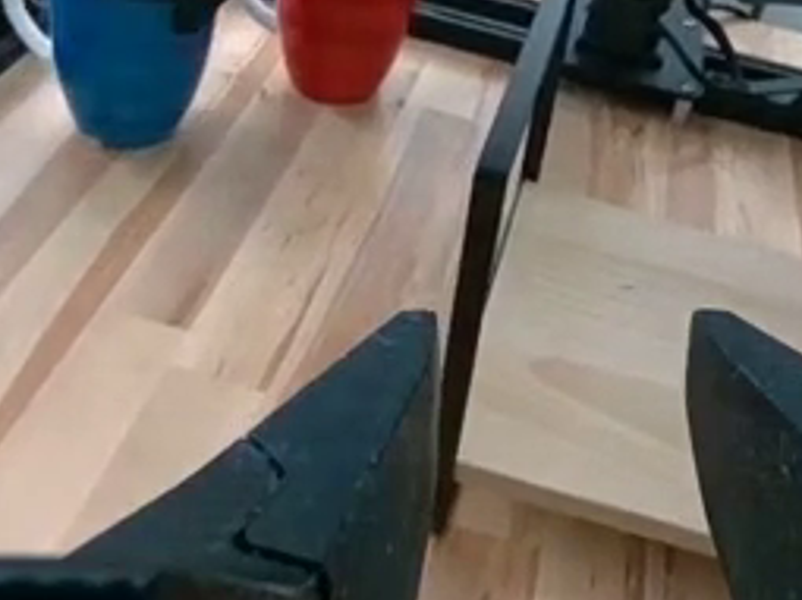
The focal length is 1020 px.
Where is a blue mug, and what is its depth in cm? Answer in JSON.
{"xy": [130, 32], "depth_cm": 52.2}
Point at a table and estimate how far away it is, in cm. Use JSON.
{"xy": [70, 284], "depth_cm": 48.6}
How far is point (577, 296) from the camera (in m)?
0.484
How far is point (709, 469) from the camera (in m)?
0.098
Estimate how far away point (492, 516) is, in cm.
42.9
